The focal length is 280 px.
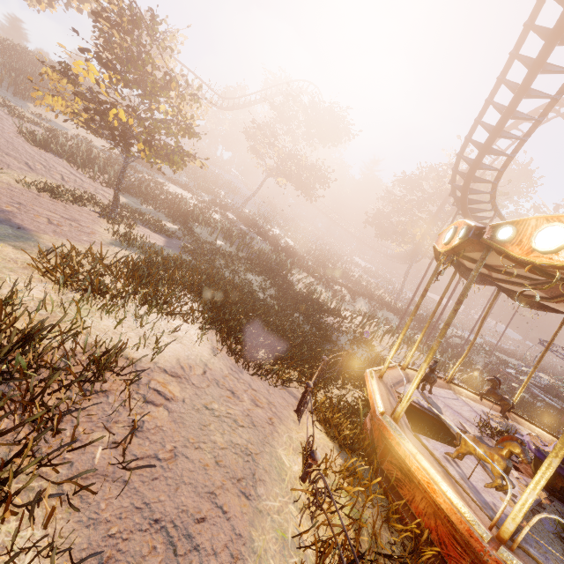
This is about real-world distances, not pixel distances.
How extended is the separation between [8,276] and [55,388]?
2.65 meters

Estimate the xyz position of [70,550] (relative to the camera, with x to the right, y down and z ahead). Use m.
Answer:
(-1.42, 1.80, 1.89)

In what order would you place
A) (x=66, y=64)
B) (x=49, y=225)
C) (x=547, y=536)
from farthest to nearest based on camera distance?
(x=66, y=64), (x=49, y=225), (x=547, y=536)

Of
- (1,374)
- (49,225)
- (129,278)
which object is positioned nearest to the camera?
(1,374)

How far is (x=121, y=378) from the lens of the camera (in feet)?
12.2

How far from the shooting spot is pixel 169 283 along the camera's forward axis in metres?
6.83

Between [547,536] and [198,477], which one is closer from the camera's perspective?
[198,477]

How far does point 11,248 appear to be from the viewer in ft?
17.9

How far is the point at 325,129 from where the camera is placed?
1165 inches

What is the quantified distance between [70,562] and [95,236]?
28.1 ft

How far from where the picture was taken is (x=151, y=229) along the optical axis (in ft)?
43.4

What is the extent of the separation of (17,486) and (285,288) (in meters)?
14.5

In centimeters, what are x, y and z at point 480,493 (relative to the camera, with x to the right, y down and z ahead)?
(293, 313, 416)

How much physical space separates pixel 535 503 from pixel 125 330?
283 inches

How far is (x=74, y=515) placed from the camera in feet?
7.26

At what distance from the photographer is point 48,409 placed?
236 cm

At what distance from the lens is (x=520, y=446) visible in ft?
12.7

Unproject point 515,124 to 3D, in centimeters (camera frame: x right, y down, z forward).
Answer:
(2016, -1355, 2430)

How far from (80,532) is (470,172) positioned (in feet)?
57.8

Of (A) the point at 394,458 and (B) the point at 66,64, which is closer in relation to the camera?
(A) the point at 394,458

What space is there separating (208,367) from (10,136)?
17.3m

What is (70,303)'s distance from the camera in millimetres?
4176

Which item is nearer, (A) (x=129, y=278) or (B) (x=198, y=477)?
(B) (x=198, y=477)
